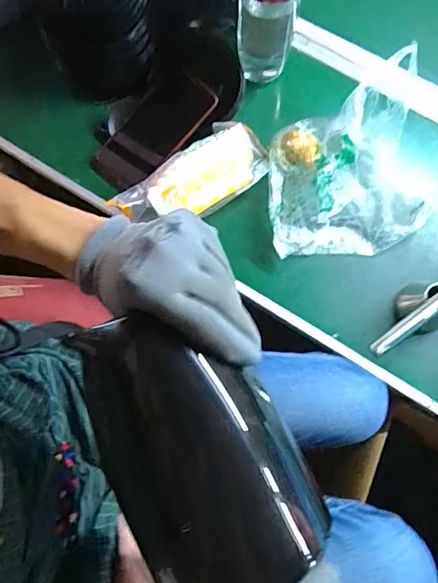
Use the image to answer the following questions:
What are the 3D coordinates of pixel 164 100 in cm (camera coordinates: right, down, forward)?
(-6.9, -24.3, 60.6)

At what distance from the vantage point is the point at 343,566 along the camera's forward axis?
1.397 feet

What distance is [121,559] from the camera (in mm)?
459

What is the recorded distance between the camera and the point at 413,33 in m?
0.947

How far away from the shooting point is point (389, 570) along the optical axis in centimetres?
42.2

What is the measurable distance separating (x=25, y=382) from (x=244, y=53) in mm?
489

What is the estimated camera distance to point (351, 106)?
0.539 m

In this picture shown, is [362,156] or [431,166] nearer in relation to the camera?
[362,156]

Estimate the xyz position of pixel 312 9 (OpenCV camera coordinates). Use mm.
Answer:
(180, -545, 929)

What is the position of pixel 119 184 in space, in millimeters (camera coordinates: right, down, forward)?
(-133, -143, 635)

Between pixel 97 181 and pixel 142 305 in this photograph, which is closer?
pixel 142 305

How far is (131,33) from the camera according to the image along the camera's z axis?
1.860 ft

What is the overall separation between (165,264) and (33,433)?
26.7cm

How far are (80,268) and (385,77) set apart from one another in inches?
20.21

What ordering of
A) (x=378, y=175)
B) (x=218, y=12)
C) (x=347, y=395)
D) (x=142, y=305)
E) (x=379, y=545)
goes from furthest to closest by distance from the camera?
(x=218, y=12)
(x=378, y=175)
(x=347, y=395)
(x=379, y=545)
(x=142, y=305)

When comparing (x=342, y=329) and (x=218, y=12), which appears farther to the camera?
(x=218, y=12)

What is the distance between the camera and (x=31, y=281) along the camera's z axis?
678 mm

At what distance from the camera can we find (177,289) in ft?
0.915

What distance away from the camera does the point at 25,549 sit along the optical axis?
406mm

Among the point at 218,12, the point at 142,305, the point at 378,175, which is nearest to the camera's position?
the point at 142,305

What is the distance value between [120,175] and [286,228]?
232 mm

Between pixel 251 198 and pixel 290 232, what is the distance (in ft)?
0.237

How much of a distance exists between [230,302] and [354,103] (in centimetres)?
35.5
